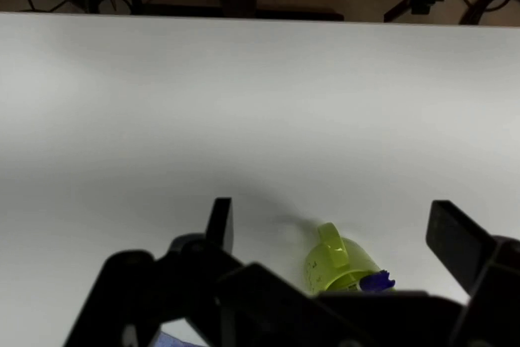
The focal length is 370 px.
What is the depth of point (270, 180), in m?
0.450
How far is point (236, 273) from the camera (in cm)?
9.5
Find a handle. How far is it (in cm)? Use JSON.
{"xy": [327, 231], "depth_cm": 39.6}
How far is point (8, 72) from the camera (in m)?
0.420
